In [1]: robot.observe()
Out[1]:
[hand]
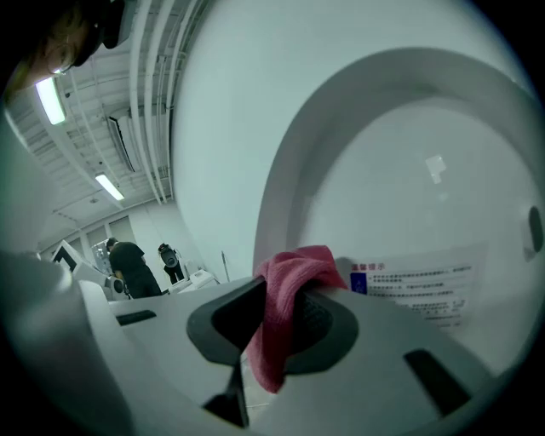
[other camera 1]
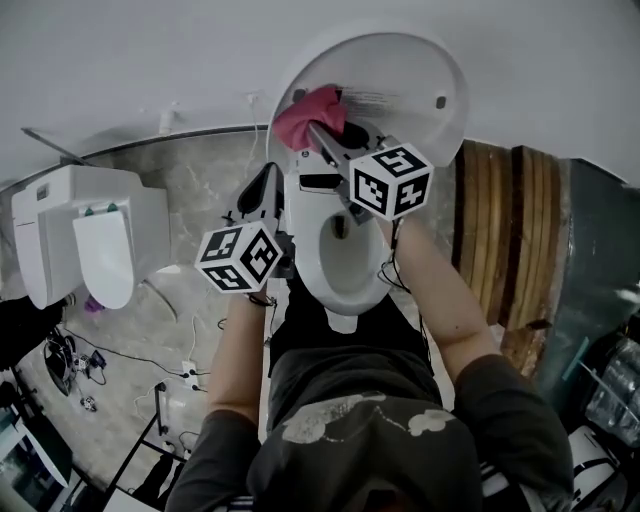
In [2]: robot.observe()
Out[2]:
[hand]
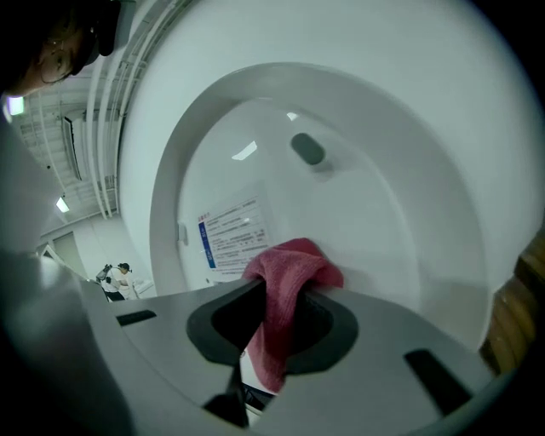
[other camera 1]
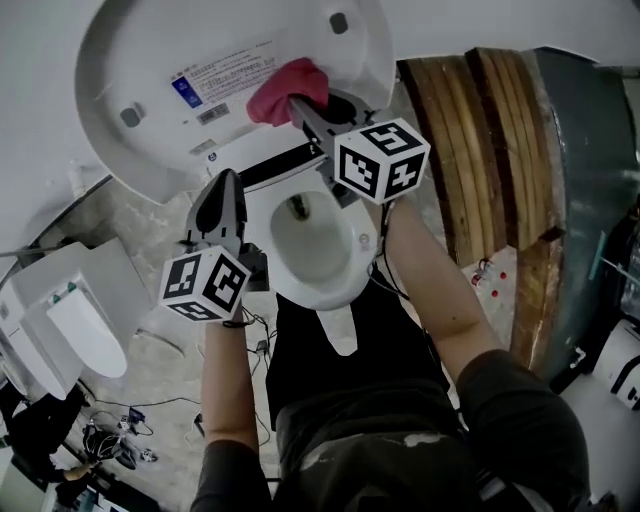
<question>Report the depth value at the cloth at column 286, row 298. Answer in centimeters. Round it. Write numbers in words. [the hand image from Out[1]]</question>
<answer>eight centimetres</answer>
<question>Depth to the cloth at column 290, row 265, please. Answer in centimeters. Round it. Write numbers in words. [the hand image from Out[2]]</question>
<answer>nine centimetres</answer>
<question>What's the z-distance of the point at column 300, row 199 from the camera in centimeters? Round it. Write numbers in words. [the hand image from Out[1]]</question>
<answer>sixteen centimetres</answer>
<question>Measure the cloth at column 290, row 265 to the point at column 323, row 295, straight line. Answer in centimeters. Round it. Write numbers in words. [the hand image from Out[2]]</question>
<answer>three centimetres</answer>
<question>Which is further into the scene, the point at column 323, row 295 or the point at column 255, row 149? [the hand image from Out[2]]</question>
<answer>the point at column 255, row 149</answer>
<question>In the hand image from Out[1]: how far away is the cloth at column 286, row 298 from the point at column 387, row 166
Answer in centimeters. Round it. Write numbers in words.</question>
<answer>fourteen centimetres</answer>
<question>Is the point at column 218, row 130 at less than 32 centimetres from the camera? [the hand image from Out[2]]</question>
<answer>yes</answer>
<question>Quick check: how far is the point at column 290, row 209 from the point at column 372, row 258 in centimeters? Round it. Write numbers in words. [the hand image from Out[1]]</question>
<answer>eleven centimetres</answer>
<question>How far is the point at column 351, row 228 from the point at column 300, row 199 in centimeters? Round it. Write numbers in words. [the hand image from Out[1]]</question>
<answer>seven centimetres</answer>
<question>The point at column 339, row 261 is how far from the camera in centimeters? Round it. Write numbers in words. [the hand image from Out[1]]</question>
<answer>thirteen centimetres</answer>
